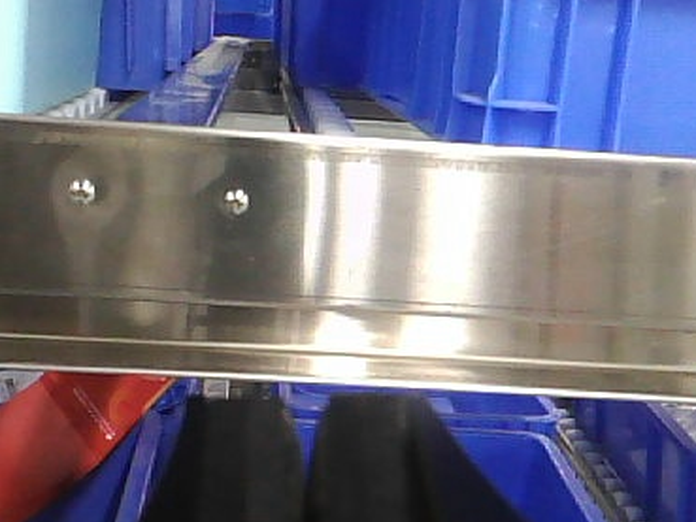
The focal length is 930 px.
Depth reading at the point at [204, 357]? -> Measured from the camera, the point at [204, 357] is 347 mm away.
Depth to the point at [87, 276], please. -> The depth of the point at [87, 276] is 331 mm.
Camera-to-point at [253, 253] range? -> The camera sees the point at [253, 253] at a depth of 334 mm.
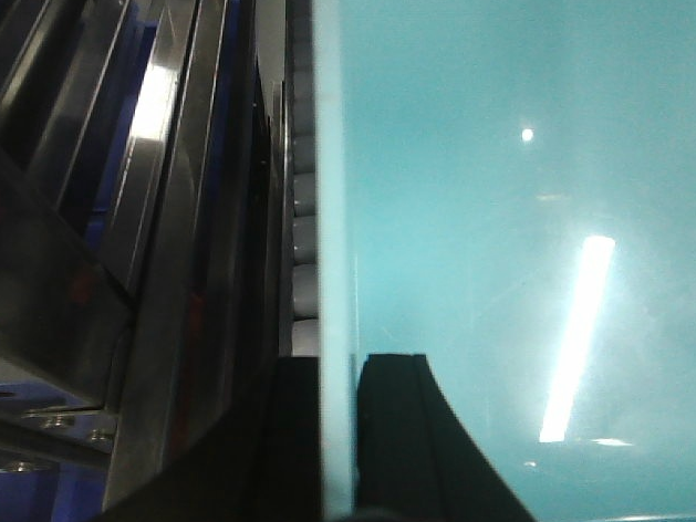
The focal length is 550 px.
Depth reading at the point at [593, 322]? -> Measured from the camera, the point at [593, 322] is 205 mm away.
Depth to the point at [505, 104], please. -> The depth of the point at [505, 104] is 209 mm.
Camera-to-point at [470, 216] range? -> The camera sees the point at [470, 216] at a depth of 212 mm.
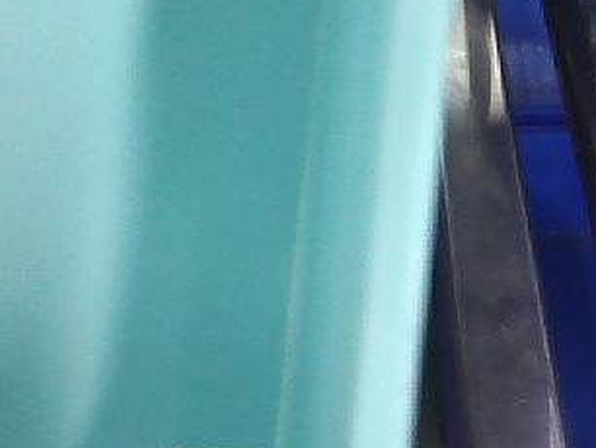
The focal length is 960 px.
Depth reading at the point at [143, 71]? -> Measured from the camera, the point at [143, 71] is 196 mm away.
Depth to the point at [219, 90], please. -> The depth of the point at [219, 90] is 196 mm.
Camera-to-point at [505, 244] range? -> The camera sees the point at [505, 244] at a depth of 387 mm.
